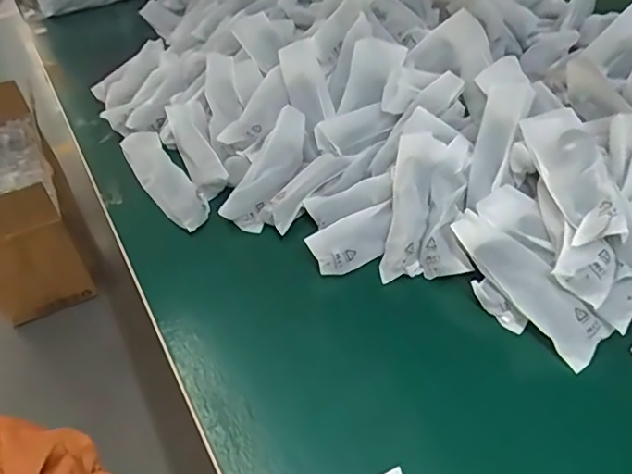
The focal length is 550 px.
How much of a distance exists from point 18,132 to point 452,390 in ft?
5.508

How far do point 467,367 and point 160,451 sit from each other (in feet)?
4.545

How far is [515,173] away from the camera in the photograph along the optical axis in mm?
542

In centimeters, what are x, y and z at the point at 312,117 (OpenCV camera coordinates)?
(-0.5, -13.8, 63.3)

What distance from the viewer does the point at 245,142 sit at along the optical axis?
62.0 cm

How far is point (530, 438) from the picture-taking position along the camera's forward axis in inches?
21.27

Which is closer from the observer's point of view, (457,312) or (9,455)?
(9,455)

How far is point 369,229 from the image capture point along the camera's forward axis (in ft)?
1.777

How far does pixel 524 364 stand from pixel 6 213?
1.217m

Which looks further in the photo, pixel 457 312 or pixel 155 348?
pixel 155 348

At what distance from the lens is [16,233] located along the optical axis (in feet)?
4.396

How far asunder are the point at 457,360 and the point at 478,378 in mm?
26

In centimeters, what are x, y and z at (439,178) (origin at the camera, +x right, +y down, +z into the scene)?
(12.1, -5.8, 54.8)

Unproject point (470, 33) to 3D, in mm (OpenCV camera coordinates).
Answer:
(181, -238, 656)

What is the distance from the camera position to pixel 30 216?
1.309m

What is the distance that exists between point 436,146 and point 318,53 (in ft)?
0.654

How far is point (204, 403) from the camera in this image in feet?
1.449

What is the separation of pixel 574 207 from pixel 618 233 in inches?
1.51

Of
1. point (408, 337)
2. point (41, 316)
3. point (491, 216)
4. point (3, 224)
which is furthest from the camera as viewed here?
point (41, 316)

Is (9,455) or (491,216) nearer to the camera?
(9,455)

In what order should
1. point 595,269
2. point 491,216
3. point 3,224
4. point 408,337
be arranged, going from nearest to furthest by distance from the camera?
point 595,269
point 491,216
point 408,337
point 3,224

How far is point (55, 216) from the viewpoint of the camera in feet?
4.371

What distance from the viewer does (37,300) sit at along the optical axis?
1476mm
